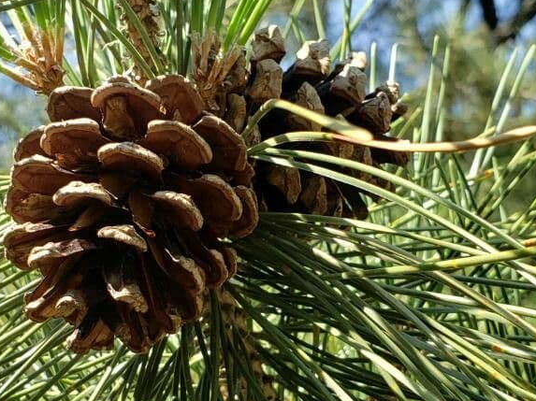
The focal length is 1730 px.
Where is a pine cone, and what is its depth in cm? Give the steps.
Location: (128, 210)
Edge pixels: (87, 348), (166, 75)
Span in pixels = √((166 − 87)² + (348 − 75)²) = 284 px
Physical span ≈ 6.6 cm
Distance = focal length × physical span ÷ span in pixels = 1730 × 6.6 ÷ 284 = 40.2 cm
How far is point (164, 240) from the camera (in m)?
0.403
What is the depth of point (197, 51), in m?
0.441
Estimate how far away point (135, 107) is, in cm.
39.9
